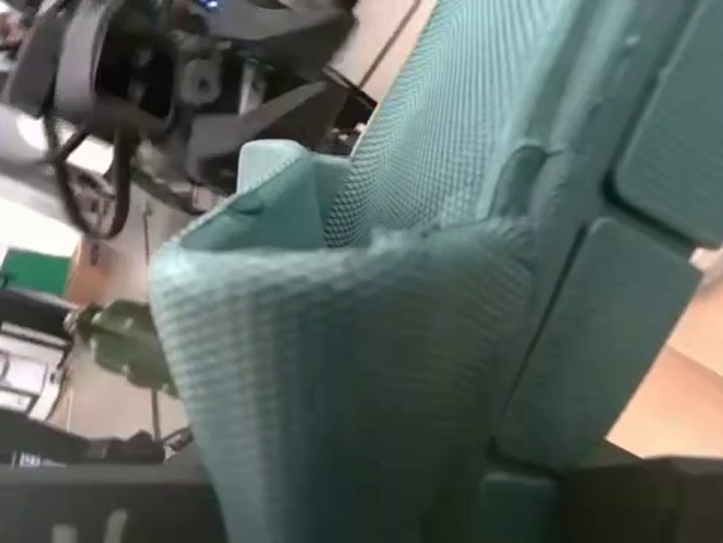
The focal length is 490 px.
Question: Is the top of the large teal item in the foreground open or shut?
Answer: Open

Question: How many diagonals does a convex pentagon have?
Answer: A convex pentagon has five diagonals.

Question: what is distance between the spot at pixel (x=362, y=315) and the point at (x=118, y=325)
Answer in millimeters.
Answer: 333

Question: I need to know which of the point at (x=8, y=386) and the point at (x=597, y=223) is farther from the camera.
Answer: point at (x=8, y=386)

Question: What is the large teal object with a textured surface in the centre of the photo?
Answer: A pouch or bag-like item

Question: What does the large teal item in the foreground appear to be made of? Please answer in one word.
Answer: Fabric

